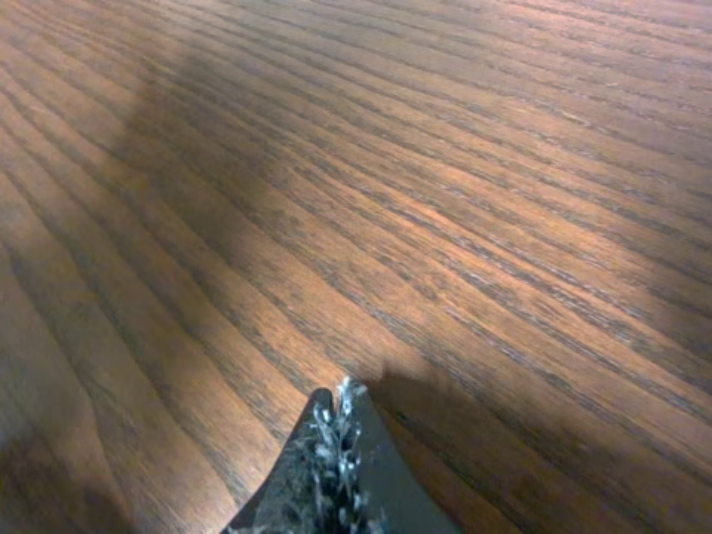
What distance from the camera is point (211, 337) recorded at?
0.379 ft

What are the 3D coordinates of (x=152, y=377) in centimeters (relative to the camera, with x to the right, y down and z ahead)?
(-5.0, 2.7, 11.5)

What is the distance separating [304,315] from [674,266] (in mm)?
76

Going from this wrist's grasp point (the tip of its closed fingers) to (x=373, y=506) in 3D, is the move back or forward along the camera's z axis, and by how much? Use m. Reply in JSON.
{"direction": "back", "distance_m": 0.034}

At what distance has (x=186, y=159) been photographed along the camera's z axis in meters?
0.145

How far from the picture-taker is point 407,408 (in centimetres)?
9.7

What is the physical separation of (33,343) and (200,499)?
0.071 m

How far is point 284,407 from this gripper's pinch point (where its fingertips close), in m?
0.014

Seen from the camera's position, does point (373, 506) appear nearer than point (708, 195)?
Yes

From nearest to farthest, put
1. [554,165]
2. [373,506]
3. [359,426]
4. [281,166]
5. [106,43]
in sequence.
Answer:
1. [373,506]
2. [359,426]
3. [554,165]
4. [281,166]
5. [106,43]

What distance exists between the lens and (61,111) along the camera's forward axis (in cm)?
17.4

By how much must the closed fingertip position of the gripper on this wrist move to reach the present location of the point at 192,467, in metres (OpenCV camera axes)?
(-0.031, 0.009, 0.008)

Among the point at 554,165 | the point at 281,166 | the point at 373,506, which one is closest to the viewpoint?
the point at 373,506

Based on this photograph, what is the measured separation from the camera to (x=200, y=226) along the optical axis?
0.132m

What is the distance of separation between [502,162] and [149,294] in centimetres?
9.6

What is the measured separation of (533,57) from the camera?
4.98 inches

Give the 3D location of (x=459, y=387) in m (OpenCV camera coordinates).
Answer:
(0.020, 0.024, 0.096)

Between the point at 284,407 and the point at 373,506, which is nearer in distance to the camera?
the point at 373,506

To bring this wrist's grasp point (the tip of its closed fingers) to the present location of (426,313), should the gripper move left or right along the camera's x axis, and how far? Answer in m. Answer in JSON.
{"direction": "right", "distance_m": 0.020}

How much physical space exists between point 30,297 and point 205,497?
0.279 feet

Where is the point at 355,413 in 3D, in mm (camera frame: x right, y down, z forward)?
(0, 28, 93)

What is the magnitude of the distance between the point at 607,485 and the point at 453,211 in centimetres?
6.2

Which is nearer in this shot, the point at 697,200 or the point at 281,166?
the point at 697,200

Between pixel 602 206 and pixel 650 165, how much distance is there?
0.55 inches

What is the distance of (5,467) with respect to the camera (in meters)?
0.115

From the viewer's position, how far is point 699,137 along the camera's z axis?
0.105 m

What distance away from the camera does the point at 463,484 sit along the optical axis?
89 mm
